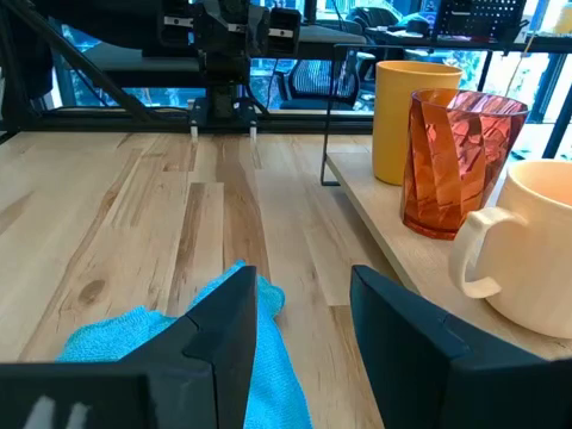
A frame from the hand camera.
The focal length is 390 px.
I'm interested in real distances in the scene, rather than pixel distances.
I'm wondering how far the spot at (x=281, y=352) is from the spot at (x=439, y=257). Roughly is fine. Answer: 16 centimetres
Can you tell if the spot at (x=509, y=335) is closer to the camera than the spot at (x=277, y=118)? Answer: yes
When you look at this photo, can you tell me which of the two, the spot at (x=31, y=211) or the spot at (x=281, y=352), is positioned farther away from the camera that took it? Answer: the spot at (x=31, y=211)
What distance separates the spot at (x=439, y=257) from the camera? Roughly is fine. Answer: 32 centimetres
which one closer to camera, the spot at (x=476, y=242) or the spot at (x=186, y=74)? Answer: the spot at (x=476, y=242)
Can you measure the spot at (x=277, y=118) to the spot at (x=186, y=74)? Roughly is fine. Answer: 40 centimetres
